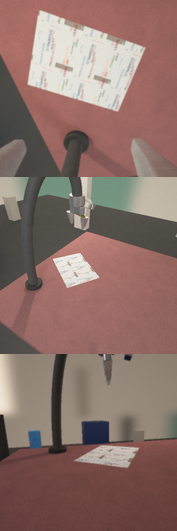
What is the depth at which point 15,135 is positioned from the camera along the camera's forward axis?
1.566 meters

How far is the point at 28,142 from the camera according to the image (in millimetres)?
1586

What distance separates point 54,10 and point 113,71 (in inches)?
8.65

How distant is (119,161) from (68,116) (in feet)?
0.882

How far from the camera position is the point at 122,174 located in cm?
50.3

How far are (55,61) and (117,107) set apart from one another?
236mm

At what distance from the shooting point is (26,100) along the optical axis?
1.395ft

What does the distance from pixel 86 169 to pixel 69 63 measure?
16.50 inches

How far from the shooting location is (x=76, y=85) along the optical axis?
395 millimetres

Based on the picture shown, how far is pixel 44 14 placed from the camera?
338mm

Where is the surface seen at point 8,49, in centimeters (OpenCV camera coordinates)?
(-22.5, -11.1, 37.5)

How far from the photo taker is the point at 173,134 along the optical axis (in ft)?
1.399

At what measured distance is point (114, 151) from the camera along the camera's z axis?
1.537 ft

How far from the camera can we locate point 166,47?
338 millimetres

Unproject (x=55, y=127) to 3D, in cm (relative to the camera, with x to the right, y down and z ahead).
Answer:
(-11.6, 13.5, 45.1)

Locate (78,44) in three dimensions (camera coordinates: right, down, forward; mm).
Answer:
(-27, -121, 355)
